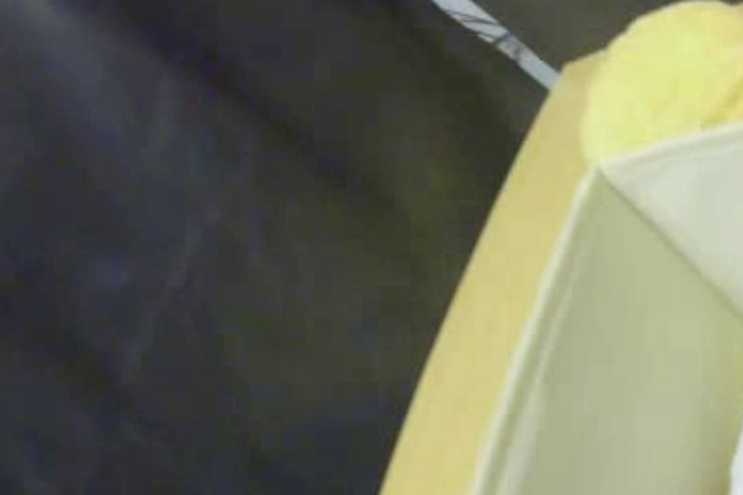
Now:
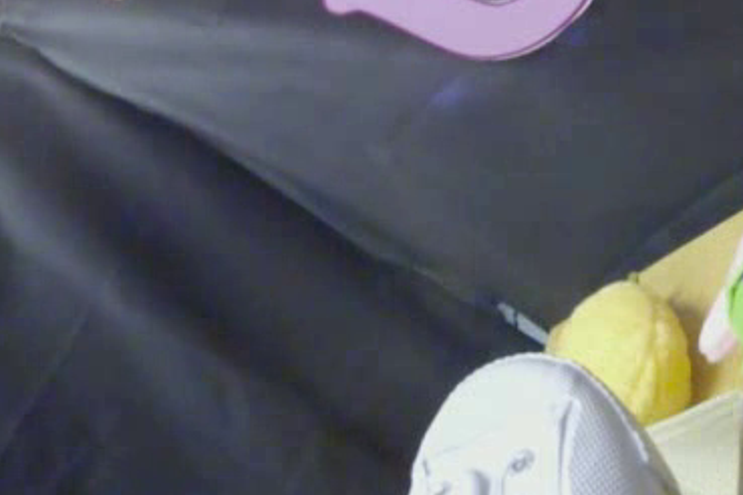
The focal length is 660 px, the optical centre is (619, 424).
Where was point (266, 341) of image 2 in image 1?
[215, 44]
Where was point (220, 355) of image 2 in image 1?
[154, 59]
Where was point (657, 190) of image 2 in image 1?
out of view
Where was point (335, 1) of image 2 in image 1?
out of view
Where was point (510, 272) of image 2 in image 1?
out of view
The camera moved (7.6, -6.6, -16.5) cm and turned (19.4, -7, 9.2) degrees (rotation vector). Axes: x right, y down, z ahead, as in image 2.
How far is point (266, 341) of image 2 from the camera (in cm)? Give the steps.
In image 1: (215, 44)
Lens distortion: too large to triangulate
Estimated depth ≈ 81.2 cm
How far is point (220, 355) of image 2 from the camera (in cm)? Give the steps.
In image 1: (154, 59)
Lens distortion: too large to triangulate
Estimated depth ≈ 76.4 cm
